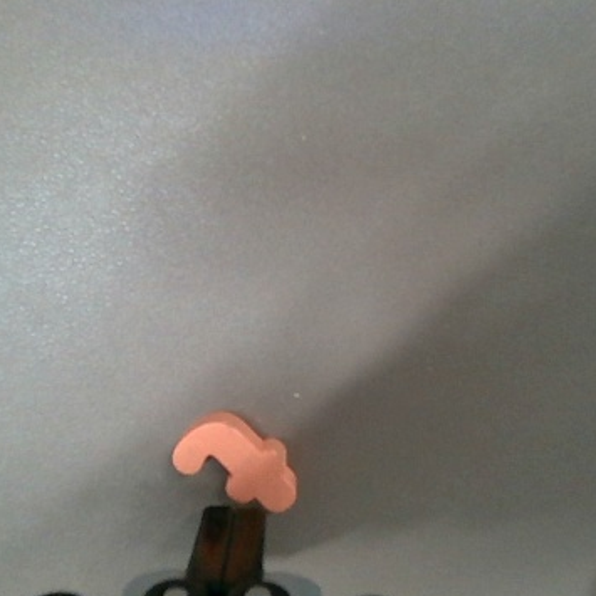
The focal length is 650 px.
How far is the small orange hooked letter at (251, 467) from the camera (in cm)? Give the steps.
Actual size ≈ 3.0 cm
Edges: (187, 433), (297, 491)
Size in pixels = √((297 - 187)² + (491 - 433)²) = 124 px
Depth = focal length · actual size / size in pixels = 650 · 3.0 / 124 = 15.7 cm
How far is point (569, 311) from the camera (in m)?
0.152
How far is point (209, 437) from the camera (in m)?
0.155
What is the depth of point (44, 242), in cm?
15.4
